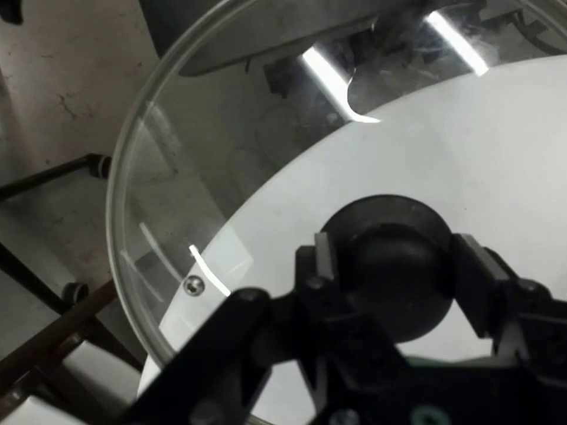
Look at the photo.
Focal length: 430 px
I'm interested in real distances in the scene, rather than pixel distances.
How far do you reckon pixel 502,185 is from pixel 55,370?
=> Between pixel 502,185 and pixel 55,370, the distance is 30.9 in.
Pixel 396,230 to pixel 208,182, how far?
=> Straight-line distance, pixel 396,230 to pixel 208,182: 3.6 in.
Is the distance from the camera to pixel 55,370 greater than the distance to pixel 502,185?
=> yes
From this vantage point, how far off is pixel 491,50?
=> Measured from the camera, pixel 491,50 is 7.1 in away.
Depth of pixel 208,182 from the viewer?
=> Relative to the camera, pixel 208,182 sits at a depth of 8.1 in.
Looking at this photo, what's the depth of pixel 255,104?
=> By my estimate, pixel 255,104 is 7.6 in from the camera.
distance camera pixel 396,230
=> The distance between the lens and pixel 396,230 is 6.2 in.
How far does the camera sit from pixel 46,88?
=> The z-distance from the camera to pixel 46,88 is 46.6 in.
